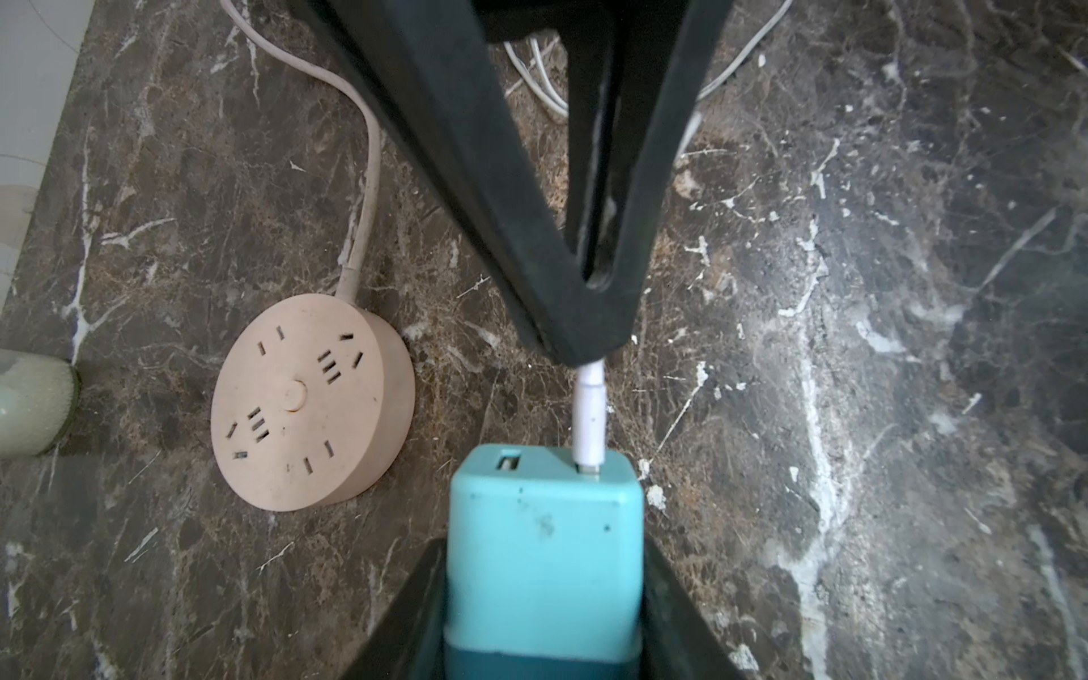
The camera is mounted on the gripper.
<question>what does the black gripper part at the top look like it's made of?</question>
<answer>it looks like it's made of matte black plastic.</answer>
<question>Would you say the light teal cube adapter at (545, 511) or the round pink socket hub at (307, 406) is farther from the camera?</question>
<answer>The round pink socket hub, by depth.</answer>
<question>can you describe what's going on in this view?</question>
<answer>a black gripper is up close at the top, by a white cable plugged into a light teal block held at the bottom. a round pale pink power strip with its own cord sits on the dark veined surface to the left. there are more white cables in the back and a pale rounded object at the left edge.</answer>
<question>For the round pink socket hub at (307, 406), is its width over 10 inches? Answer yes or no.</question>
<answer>no</answer>
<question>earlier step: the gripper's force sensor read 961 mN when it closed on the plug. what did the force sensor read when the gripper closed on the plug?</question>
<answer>961 mN</answer>
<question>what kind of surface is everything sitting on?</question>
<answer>it's a dark brown-grey marble-look surface with white veins running through it.</answer>
